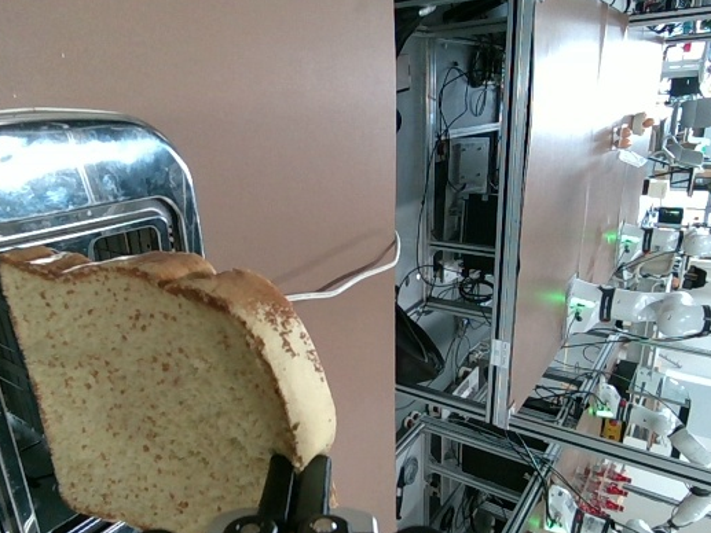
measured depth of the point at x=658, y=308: 180.1 centimetres
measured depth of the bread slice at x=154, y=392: 17.3 centimetres
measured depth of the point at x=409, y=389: 174.1 centimetres
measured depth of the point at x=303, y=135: 62.5 centimetres
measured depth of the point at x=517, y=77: 127.0 centimetres
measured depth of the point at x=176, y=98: 47.4 centimetres
